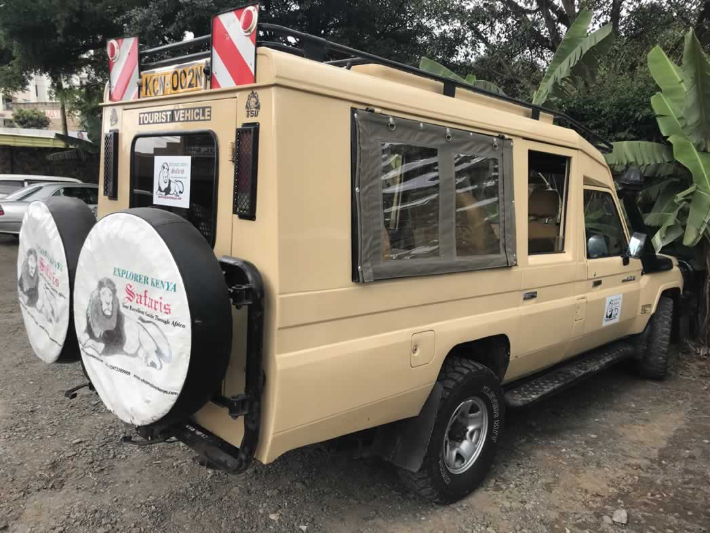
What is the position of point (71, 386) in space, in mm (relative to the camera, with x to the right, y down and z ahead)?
(-2400, 1016, 4633)

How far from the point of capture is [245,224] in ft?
7.78

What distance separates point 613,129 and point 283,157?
747cm

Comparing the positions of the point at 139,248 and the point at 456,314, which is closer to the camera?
the point at 139,248

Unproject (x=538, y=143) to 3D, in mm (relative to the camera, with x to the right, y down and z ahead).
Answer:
(1206, -806, 3592)

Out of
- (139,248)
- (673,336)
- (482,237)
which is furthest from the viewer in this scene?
(673,336)

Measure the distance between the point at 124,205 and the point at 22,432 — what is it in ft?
6.25

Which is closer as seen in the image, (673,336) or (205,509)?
(205,509)

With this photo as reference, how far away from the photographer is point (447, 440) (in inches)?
127

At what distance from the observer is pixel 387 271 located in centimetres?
263

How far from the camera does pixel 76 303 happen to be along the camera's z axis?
256cm

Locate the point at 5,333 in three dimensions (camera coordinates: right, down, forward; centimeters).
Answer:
(-393, 75, 614)

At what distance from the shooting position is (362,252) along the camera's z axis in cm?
253

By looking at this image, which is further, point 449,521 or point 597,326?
point 597,326

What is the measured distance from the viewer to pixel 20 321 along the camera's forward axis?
21.9ft

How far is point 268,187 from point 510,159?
5.65ft

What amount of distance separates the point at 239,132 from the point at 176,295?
0.76 m

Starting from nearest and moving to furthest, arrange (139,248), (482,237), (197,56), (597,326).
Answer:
(139,248)
(197,56)
(482,237)
(597,326)

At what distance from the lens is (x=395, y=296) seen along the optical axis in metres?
2.70

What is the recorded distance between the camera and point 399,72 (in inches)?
113

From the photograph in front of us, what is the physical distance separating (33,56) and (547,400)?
13.7 metres

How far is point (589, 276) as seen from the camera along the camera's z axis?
13.5ft

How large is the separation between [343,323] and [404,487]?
1315mm
